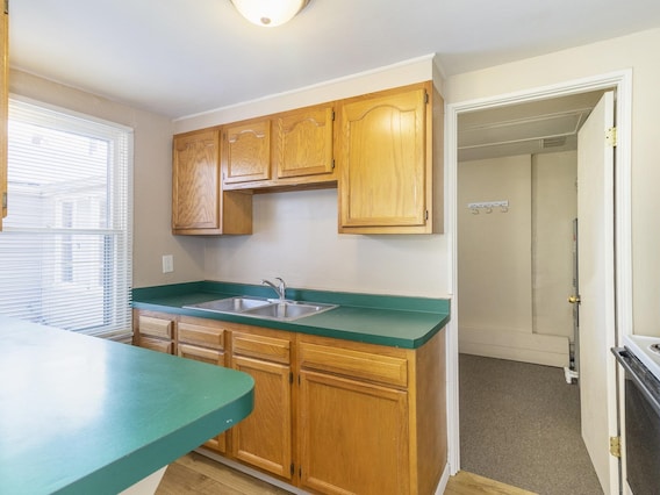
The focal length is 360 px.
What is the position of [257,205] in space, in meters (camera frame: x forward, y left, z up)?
(2.78, 0.57, 0.33)

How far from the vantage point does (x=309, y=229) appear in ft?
8.34

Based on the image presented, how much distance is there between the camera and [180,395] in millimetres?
825

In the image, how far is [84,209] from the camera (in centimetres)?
236

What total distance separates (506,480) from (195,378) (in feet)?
6.41

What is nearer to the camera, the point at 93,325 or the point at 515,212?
the point at 93,325

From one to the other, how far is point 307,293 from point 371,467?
115 centimetres

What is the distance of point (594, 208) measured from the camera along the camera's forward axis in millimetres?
1962

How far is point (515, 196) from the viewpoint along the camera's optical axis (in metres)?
4.00

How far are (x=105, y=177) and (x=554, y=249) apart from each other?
428 centimetres

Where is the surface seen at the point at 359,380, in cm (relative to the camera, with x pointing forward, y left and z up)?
(166, -14, -62)

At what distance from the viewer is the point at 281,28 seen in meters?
1.63

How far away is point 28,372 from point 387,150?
5.58 ft

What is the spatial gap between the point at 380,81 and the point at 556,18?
84cm

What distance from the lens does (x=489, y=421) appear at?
8.53 feet

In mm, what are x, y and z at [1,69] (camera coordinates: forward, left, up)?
(772, 704, 383)

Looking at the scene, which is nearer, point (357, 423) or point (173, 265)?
point (357, 423)

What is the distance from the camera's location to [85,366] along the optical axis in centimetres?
101

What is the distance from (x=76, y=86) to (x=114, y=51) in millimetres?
661

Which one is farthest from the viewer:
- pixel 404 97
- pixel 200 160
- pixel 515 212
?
pixel 515 212

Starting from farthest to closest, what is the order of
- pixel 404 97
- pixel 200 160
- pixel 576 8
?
pixel 200 160
pixel 404 97
pixel 576 8

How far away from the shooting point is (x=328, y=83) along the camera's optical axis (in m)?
2.18
